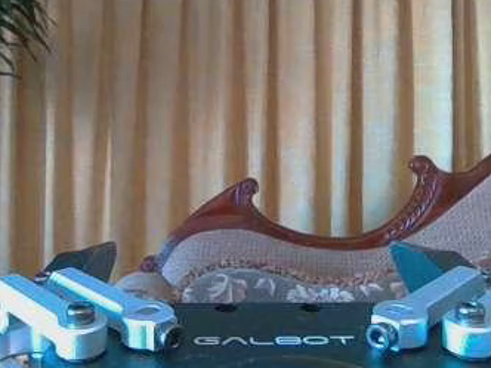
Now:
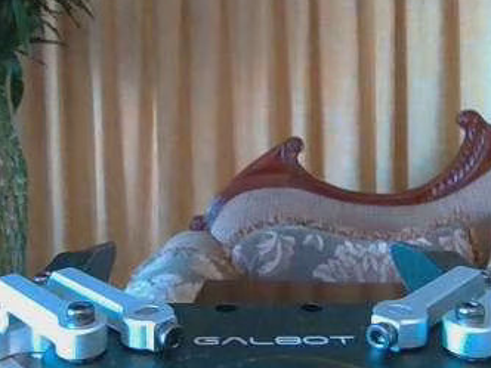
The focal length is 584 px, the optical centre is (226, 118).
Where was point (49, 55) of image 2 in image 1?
[2, 87]
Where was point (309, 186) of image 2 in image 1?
[263, 229]
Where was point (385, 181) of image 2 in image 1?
[339, 225]
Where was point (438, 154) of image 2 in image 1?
[391, 199]
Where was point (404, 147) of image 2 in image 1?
[358, 190]
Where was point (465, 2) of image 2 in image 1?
[418, 50]
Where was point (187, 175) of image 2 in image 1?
[140, 213]
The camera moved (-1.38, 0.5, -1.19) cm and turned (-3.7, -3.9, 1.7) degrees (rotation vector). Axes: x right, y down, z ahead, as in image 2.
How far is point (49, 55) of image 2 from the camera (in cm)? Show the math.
In image 1: (2, 87)
Lens distortion: small
With the camera's turn undone = (2, 87) rotated by (3.7, 3.9, -1.7) degrees = (44, 56)
Parallax in x = 44 − 49 = -5 px, too small to triangulate
Depth by eye ≈ 253.7 cm
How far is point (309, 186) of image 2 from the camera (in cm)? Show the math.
In image 1: (263, 229)
Lens distortion: small
With the camera's turn undone = (263, 229) rotated by (3.7, 3.9, -1.7) degrees = (305, 189)
Parallax in x = 305 − 309 = -4 px, too small to triangulate
Depth by eye ≈ 188.3 cm
